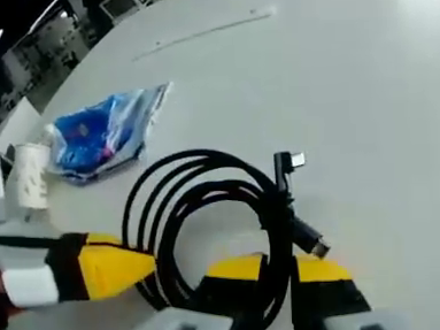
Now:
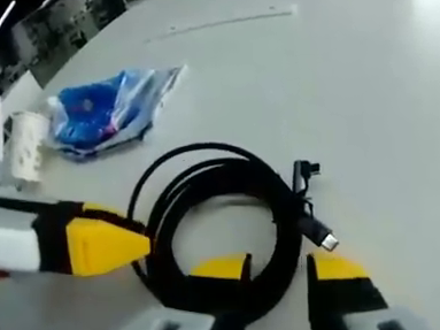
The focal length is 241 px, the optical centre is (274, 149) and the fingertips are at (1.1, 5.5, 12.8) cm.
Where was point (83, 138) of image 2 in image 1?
[83, 162]
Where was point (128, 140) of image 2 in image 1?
[124, 161]
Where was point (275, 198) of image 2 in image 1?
[262, 203]
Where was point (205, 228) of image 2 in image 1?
[202, 237]
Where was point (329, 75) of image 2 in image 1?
[311, 74]
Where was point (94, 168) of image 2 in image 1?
[96, 190]
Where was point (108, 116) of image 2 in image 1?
[104, 139]
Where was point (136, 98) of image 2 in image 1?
[127, 119]
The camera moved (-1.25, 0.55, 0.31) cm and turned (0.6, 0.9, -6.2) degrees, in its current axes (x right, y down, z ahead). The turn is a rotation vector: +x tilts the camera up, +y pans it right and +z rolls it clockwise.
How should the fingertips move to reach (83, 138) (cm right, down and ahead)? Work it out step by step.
In image 1: (83, 162)
Lens distortion: too large to triangulate
Depth by eye ≈ 21.5 cm
Right of the camera ≈ -22.3 cm
Down from the camera ≈ -1.2 cm
Offset = (right, down, depth) − fingertips = (-22.3, -1.2, 21.5) − (1.1, 5.5, 12.8) = (-23.4, -6.7, 8.7) cm
Between the fingers? no
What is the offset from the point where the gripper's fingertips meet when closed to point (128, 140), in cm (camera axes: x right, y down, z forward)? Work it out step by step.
In image 1: (124, 161)
Lens distortion: too large to triangulate
Depth by eye ≈ 20.0 cm
Right of the camera ≈ -14.0 cm
Down from the camera ≈ -0.8 cm
Offset = (right, down, depth) − fingertips = (-14.0, -0.8, 20.0) − (1.1, 5.5, 12.8) = (-15.1, -6.3, 7.2) cm
Between the fingers? no
